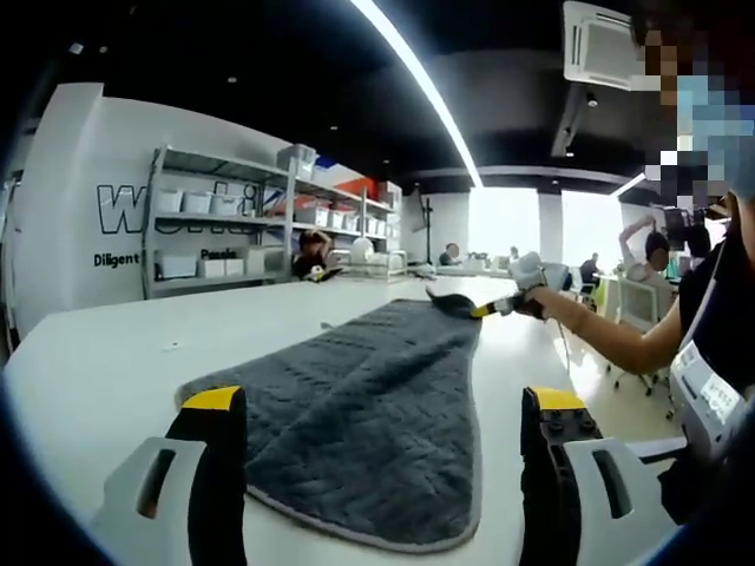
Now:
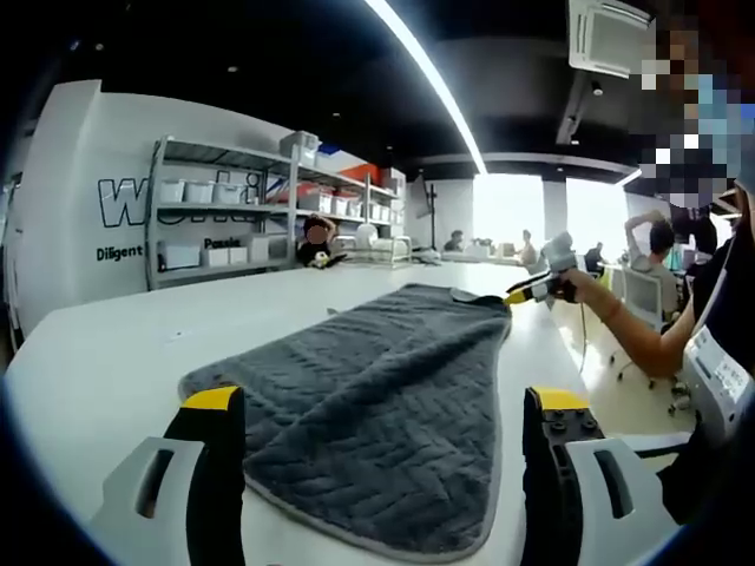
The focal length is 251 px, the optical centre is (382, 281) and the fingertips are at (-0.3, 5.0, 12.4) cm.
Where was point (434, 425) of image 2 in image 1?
[416, 428]
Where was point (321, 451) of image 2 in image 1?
[313, 455]
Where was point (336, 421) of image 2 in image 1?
[325, 426]
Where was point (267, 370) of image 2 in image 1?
[262, 383]
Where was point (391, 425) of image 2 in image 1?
[375, 431]
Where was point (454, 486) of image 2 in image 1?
[439, 481]
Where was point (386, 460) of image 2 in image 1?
[374, 462]
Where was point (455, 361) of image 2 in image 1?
[431, 370]
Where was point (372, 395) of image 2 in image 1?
[354, 402]
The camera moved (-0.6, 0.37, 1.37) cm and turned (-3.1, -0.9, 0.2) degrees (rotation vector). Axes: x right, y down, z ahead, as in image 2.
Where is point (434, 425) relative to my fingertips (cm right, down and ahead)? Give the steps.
In image 1: (416, 428)
Lens distortion: too large to triangulate
Depth ≈ 18.4 cm
Right of the camera ≈ 4.5 cm
Down from the camera ≈ 12.2 cm
Offset = (right, down, depth) − fingertips = (4.5, 12.2, 18.4) − (-0.3, 5.0, 12.4) = (4.8, 7.2, 6.0) cm
Would closing now pinch that exact spot? no
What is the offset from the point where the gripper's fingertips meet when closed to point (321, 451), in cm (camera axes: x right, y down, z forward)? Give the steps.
In image 1: (313, 455)
Lens distortion: too large to triangulate
Depth ≈ 14.8 cm
Right of the camera ≈ -4.4 cm
Down from the camera ≈ 12.3 cm
Offset = (right, down, depth) − fingertips = (-4.4, 12.3, 14.8) − (-0.3, 5.0, 12.4) = (-4.1, 7.3, 2.4) cm
Would closing now pinch that exact spot? no
